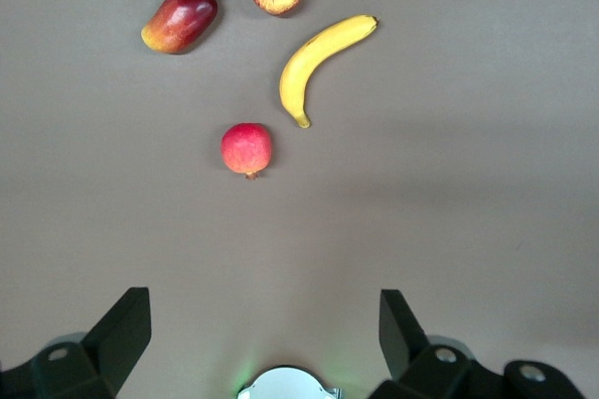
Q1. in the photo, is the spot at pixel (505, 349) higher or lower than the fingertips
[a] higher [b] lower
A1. [b]

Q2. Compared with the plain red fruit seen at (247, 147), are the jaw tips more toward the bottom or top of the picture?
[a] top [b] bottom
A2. [b]

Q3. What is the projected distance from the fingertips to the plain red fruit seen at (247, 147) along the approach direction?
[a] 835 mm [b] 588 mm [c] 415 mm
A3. [c]

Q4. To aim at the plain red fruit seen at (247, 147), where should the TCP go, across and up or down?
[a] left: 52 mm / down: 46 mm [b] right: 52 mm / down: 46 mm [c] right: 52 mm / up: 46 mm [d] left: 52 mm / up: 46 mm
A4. [d]

